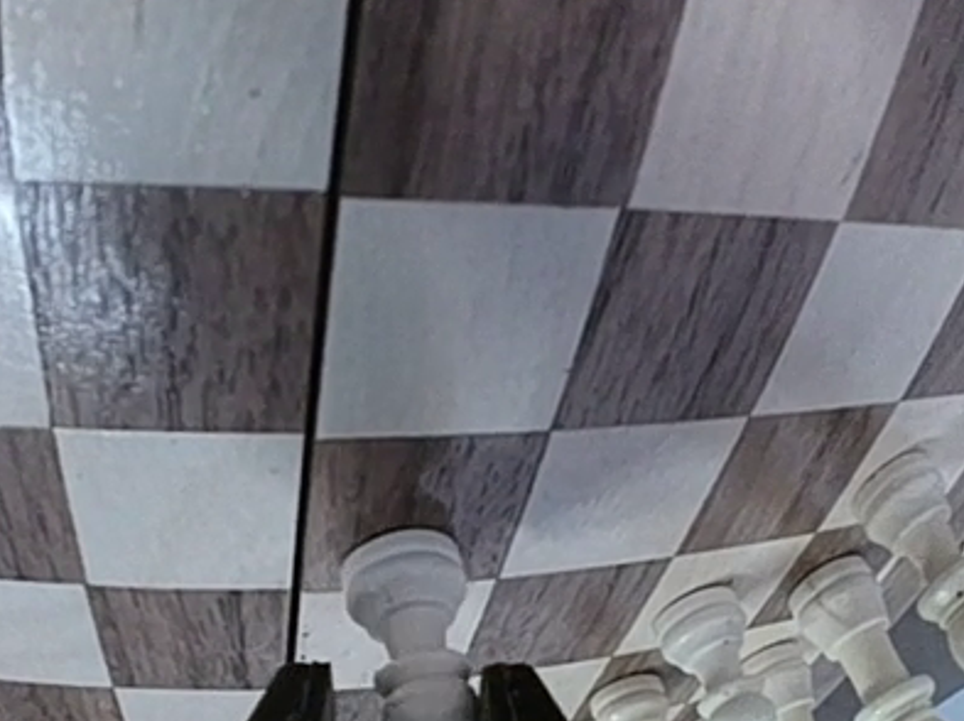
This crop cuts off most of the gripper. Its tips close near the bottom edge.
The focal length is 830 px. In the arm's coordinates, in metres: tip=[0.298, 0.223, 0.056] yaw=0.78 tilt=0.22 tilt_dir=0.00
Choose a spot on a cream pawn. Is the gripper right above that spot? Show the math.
Cream pawn: pixel (405, 606)
Spot straight below the gripper: (405, 706)
Gap right in the image: about 0.002 m
Gap up in the image: about 0.008 m
Image right, in the arm's axes = (cos(yaw), sin(yaw)) = (cos(0.78), sin(0.78)) = (0.711, 0.703)
Image up, in the arm's axes = (-sin(yaw), cos(yaw)) = (-0.703, 0.711)
Move = gap right * image right + gap up * image up = 0.002 * (0.711, 0.703) + 0.008 * (-0.703, 0.711) = (-0.004, 0.007) m
Target = tip + move = (0.298, 0.223) + (-0.004, 0.007) = (0.294, 0.230) m
Length of the move = sqrt((-0.004)^2 + 0.007^2) = 0.008 m
Lined up (within 0.02 m)? 0.008 < 0.02, so yes
